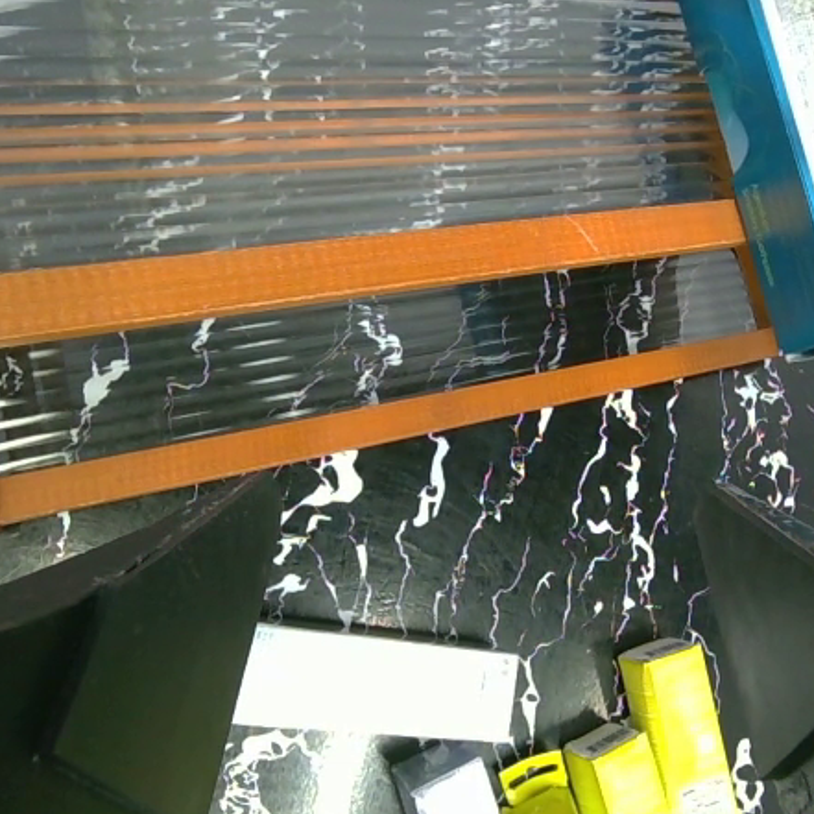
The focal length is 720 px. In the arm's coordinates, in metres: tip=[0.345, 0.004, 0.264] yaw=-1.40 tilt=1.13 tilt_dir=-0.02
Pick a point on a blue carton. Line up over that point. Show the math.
Blue carton: pixel (759, 11)
Where the gripper would land: (315, 543)
Error right in the picture ≈ 0.131 m
Error up in the picture ≈ 0.206 m
Picture right, in the arm's axes = (cos(yaw), sin(yaw)) = (cos(-1.40), sin(-1.40)) = (0.170, -0.985)
Picture up, in the arm's axes = (-sin(yaw), cos(yaw)) = (0.985, 0.170)
Move = error right * picture right + error up * picture up = 0.131 * (0.170, -0.985) + 0.206 * (0.985, 0.170) = (0.225, -0.094) m
Target = tip + move = (0.345, 0.004) + (0.225, -0.094) = (0.570, -0.090) m
Distance to move = sqrt(0.225^2 + (-0.094)^2) = 0.244 m
Lined up before moving (within 0.02 m)? 0.244 >= 0.02, so no
